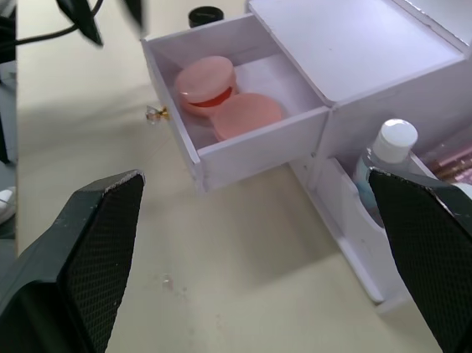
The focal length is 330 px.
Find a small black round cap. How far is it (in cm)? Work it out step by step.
Location: (206, 15)
Edge pixels: (189, 19), (221, 10)
Size in pixels = √((221 − 189)² + (19 − 10)²) = 33 px
Actual size ≈ 5.0 cm
Distance = focal length × actual size ÷ size in pixels = 330 × 5.0 ÷ 33 = 50.0 cm
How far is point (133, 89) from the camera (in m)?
0.416
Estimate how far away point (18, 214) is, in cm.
31.7
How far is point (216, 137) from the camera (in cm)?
26.1
